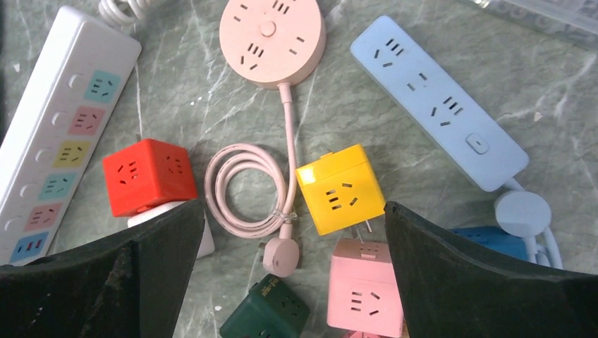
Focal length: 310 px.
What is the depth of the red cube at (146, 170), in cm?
29.1
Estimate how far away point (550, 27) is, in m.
0.25
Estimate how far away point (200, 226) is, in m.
0.15
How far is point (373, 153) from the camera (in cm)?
29.5
